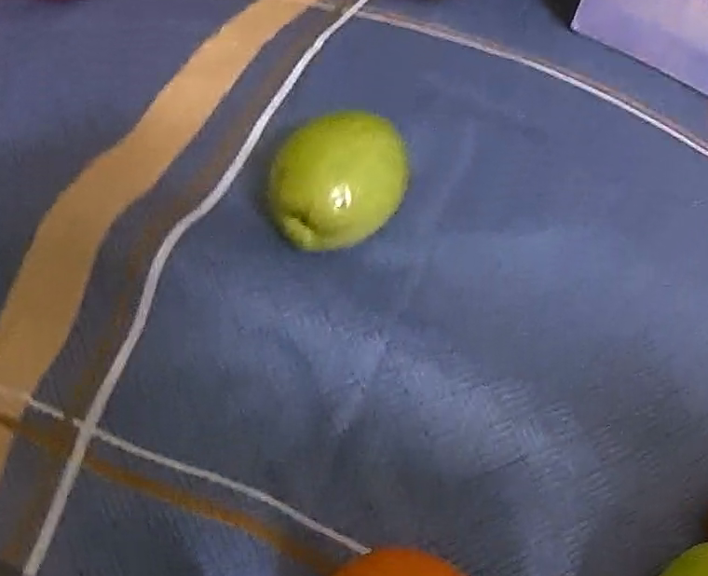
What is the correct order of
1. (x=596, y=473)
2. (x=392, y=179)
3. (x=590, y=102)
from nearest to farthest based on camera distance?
(x=596, y=473), (x=392, y=179), (x=590, y=102)

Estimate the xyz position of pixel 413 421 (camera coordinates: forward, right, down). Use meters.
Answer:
(0.144, 0.015, 0.034)

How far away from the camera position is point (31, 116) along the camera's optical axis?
200mm

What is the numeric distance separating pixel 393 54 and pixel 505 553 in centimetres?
20.0

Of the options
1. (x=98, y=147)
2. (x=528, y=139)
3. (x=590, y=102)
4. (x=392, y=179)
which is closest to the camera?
(x=392, y=179)

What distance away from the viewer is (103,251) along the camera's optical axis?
0.537 feet

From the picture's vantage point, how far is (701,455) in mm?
147

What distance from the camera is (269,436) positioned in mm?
138

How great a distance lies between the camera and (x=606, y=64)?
263mm

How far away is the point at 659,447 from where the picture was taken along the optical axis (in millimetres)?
147

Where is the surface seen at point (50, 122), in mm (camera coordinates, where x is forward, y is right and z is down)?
(198, -117, -72)

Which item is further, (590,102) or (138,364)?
(590,102)

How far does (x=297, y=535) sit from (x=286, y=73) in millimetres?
173

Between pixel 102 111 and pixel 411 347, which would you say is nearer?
pixel 411 347

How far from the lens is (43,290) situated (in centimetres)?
15.5

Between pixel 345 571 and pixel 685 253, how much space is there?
0.560ft

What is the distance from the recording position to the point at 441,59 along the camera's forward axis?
0.237 m

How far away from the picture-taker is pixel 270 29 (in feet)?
0.781

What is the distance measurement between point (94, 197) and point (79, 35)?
0.397 feet

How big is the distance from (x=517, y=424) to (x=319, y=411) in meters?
0.053

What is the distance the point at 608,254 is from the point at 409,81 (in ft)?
0.342

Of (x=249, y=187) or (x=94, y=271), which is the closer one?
(x=94, y=271)

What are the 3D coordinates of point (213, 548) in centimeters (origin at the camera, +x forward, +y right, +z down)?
(12.1, -3.4, 5.9)
